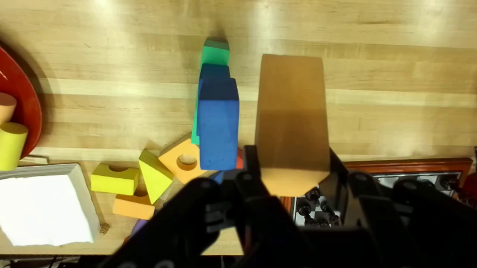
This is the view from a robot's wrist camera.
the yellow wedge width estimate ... 5 cm
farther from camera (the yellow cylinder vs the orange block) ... the yellow cylinder
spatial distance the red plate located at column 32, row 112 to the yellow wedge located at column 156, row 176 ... 22 cm
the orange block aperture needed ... 4 cm
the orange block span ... 9 cm
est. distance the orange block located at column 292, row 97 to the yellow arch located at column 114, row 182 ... 43 cm
